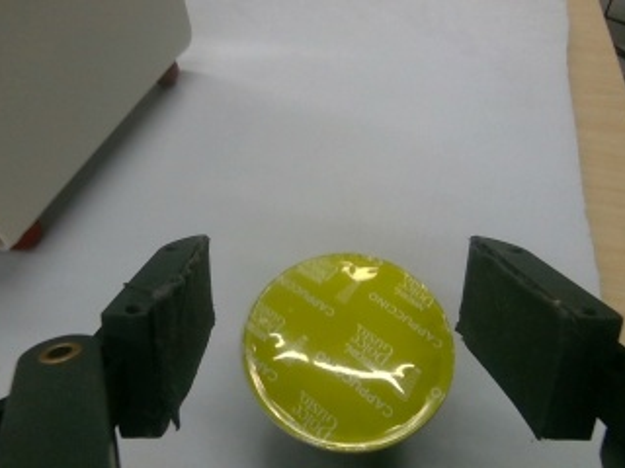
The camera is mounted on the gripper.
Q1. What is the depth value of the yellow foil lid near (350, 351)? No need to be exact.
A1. Close to 105 millimeters.

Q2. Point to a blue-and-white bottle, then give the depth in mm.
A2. I don't see the blue-and-white bottle anywhere in the frame.

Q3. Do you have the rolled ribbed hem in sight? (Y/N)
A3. N

